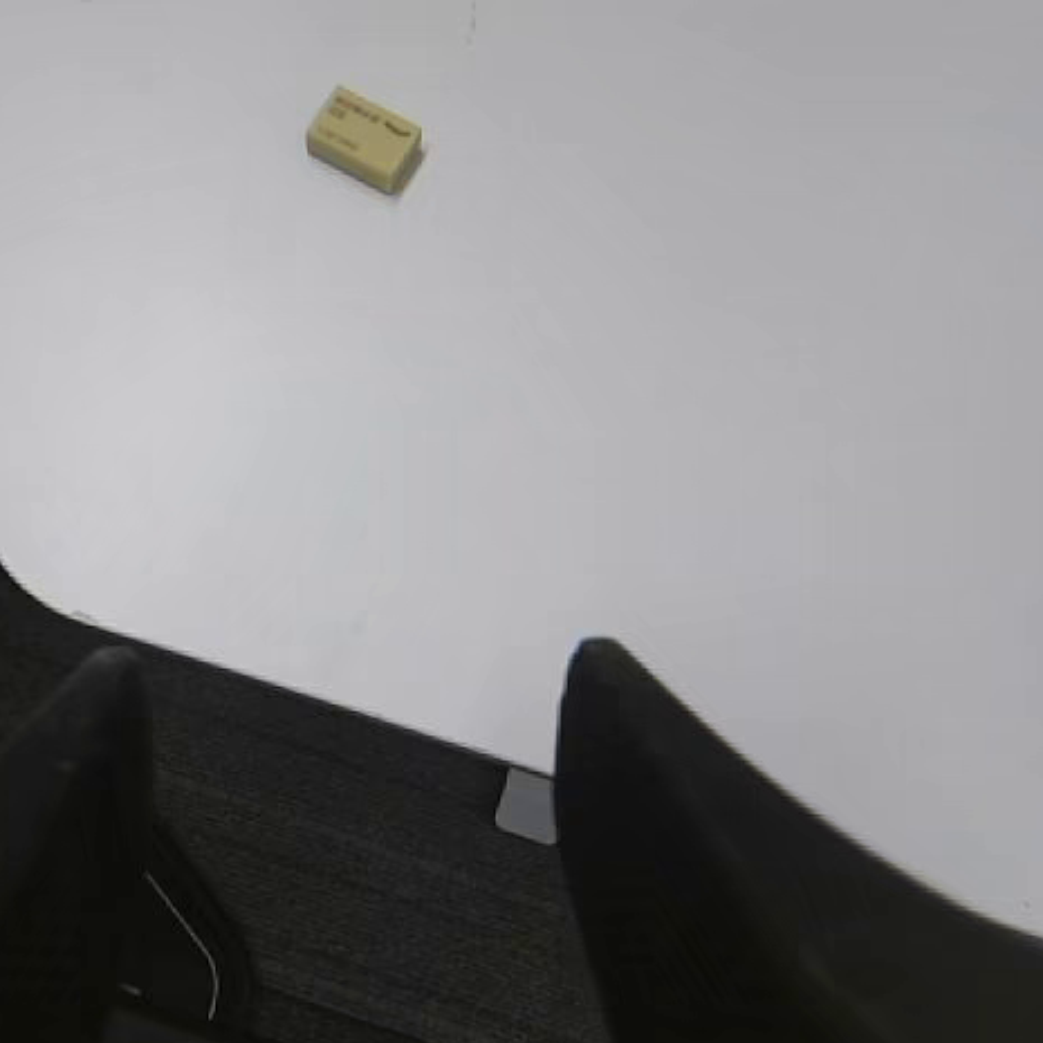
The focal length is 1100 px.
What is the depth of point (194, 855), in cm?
99.0
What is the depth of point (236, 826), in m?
0.997
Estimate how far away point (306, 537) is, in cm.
32.5
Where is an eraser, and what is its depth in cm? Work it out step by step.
Position in the image: (355, 133)
Opposite edges: (318, 116), (414, 165)
Apparent size = sqrt((414 - 318)^2 + (165 - 116)^2) = 108 px
Real size: about 3.4 cm
Depth = focal length * real size / apparent size = 1100 * 3.4 / 108 = 34.6 cm
